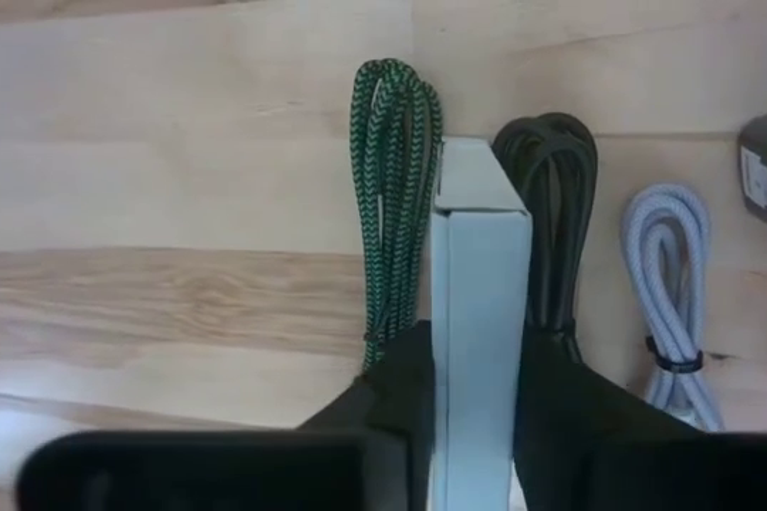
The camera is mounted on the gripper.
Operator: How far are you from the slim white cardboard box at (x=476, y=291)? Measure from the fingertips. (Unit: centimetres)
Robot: about 4.0 centimetres
